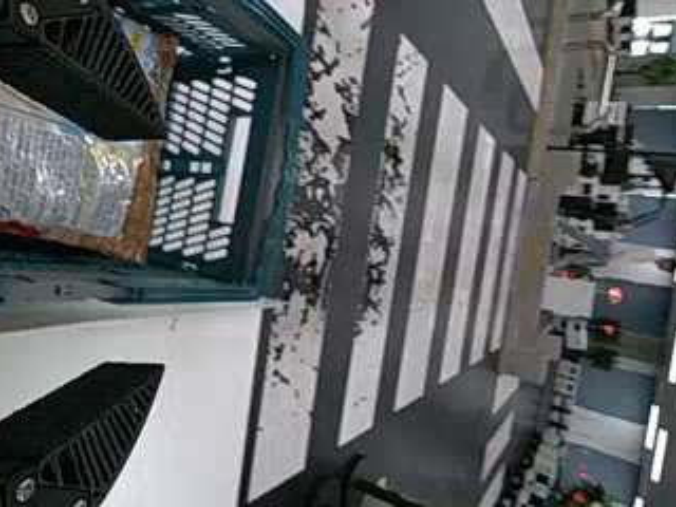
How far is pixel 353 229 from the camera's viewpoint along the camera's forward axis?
230.4 centimetres

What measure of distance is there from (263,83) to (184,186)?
114 millimetres

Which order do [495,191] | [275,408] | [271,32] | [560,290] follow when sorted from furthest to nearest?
1. [560,290]
2. [495,191]
3. [275,408]
4. [271,32]

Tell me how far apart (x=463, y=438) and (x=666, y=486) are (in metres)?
6.86

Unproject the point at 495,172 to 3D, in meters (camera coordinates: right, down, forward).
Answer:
(1.528, -0.793, 4.492)

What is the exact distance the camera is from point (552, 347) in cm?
723.3

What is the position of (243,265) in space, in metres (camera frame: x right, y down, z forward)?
(-0.072, 0.009, 0.350)

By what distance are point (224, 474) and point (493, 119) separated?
418.5 cm

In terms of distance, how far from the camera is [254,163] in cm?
35.6

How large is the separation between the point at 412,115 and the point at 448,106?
0.60 meters

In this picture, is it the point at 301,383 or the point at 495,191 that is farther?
the point at 495,191

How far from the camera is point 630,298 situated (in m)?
12.52

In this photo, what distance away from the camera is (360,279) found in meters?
2.44

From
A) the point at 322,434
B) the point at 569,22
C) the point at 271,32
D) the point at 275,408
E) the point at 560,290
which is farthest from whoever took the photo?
the point at 560,290

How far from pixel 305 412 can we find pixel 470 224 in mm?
2474

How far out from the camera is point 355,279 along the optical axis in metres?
2.40

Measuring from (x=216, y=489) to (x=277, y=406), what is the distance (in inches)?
57.25

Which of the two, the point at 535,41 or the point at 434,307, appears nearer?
the point at 434,307

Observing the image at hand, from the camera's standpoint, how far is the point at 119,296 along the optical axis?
0.25 meters

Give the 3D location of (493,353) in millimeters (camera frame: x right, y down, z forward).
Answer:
(1923, 1248, 5738)

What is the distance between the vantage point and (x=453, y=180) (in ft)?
11.42

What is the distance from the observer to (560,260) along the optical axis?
29.090ft

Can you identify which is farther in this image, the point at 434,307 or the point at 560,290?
the point at 560,290
